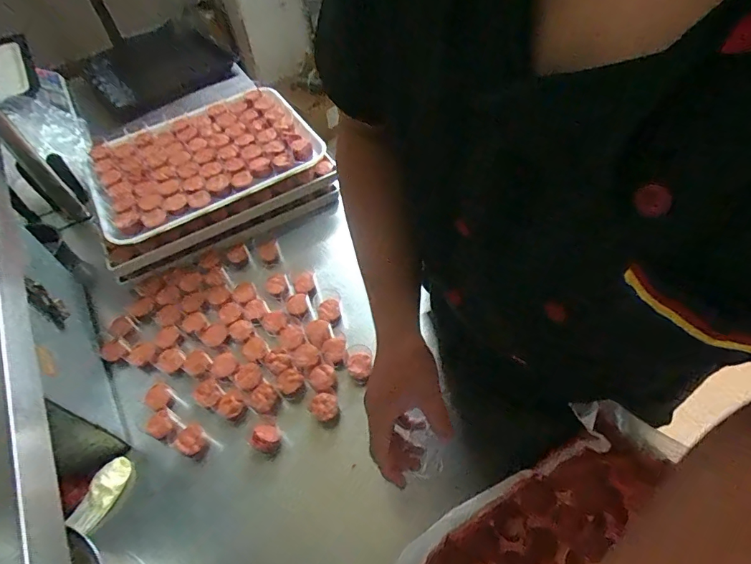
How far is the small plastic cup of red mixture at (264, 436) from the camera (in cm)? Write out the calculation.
Endpoints: (250, 438), (281, 438)
True span ≈ 4.5 cm
Apparent span = 281 − 250 = 31 px
Focal length ≈ 430 px
Distance from the camera = focal length × true span / apparent span = 430 × 4.5 / 31 = 62.4 cm
